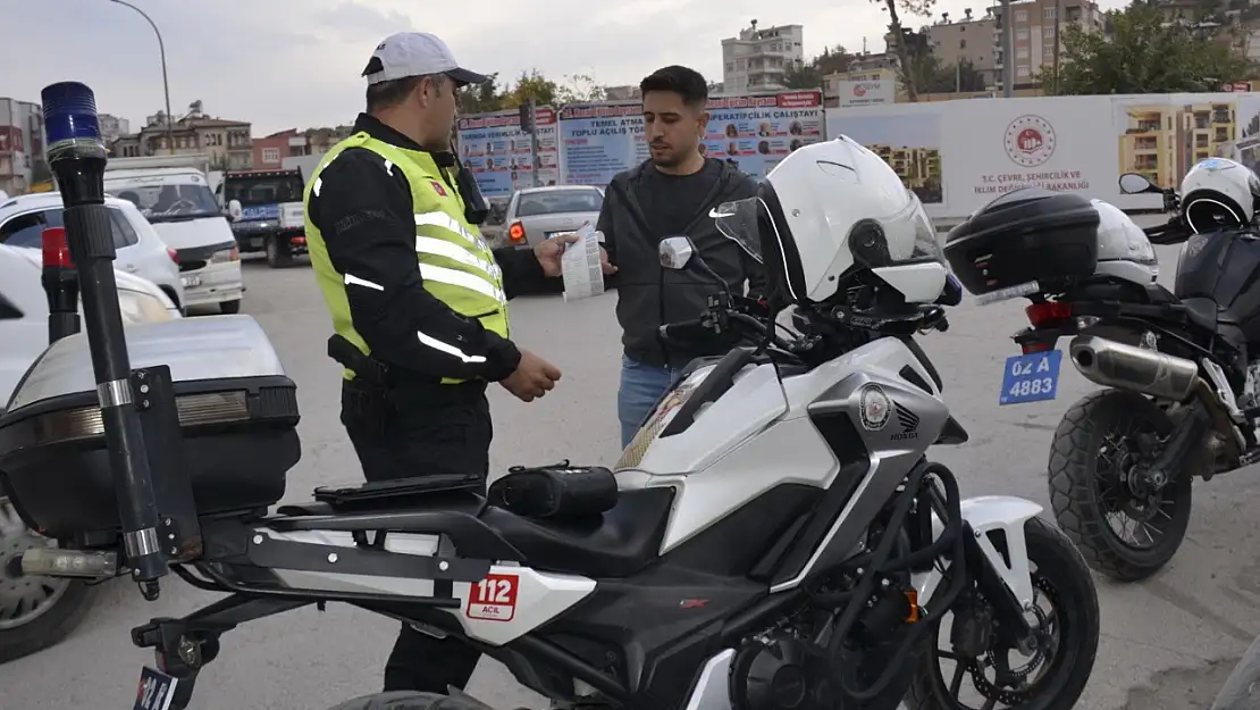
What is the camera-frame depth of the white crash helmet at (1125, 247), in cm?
469.1
